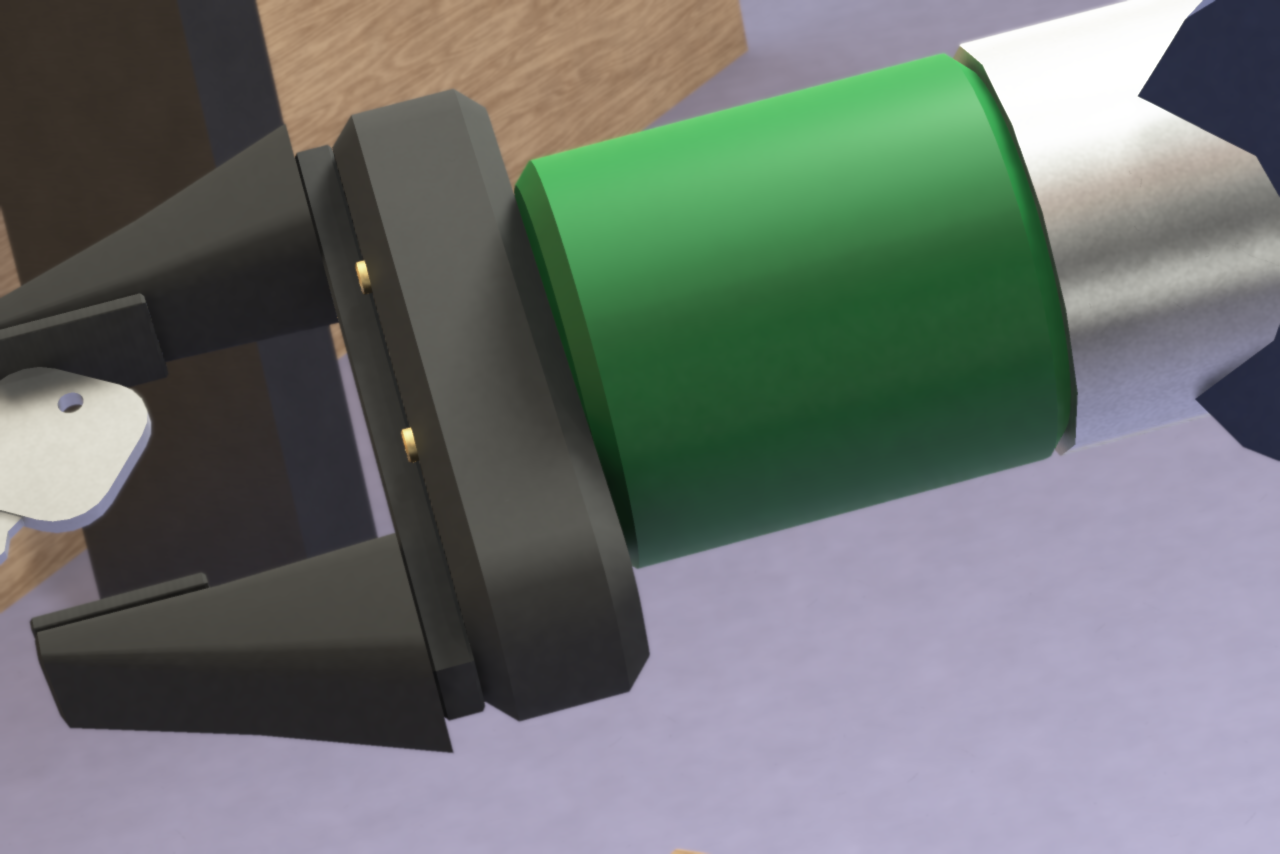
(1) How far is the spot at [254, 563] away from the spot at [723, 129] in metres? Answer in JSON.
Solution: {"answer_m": 2.82}
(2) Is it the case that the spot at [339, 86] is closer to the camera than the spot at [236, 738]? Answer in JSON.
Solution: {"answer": false}
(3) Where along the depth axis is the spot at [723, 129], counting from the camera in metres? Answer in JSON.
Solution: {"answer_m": 0.53}
